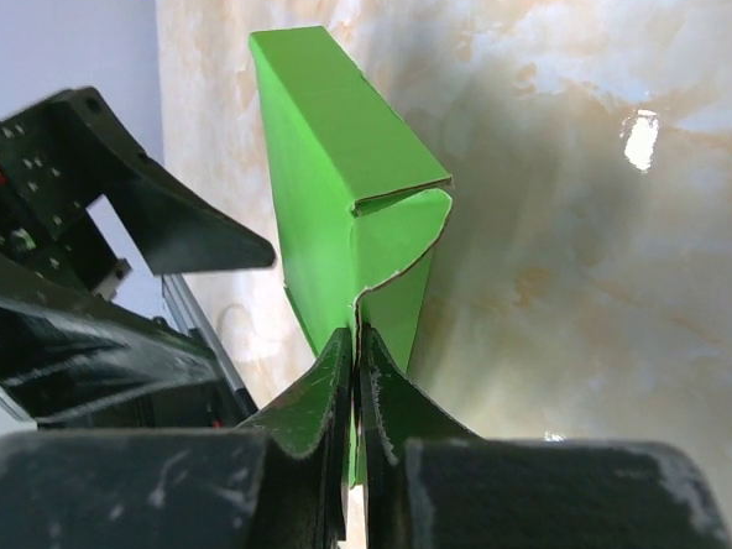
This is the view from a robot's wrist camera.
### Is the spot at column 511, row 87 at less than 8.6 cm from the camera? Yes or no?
No.

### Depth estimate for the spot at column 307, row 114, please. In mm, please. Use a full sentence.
The z-distance from the camera to the spot at column 307, row 114 is 133 mm.

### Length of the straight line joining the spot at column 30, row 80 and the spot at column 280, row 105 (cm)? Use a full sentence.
Measured in 3D, the distance from the spot at column 30, row 80 to the spot at column 280, row 105 is 57 cm.

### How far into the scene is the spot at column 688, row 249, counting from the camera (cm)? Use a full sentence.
The depth of the spot at column 688, row 249 is 10 cm.

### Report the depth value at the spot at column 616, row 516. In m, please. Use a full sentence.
The spot at column 616, row 516 has a depth from the camera of 0.03 m.

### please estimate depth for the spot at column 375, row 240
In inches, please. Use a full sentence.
Relative to the camera, the spot at column 375, row 240 sits at a depth of 5 in.

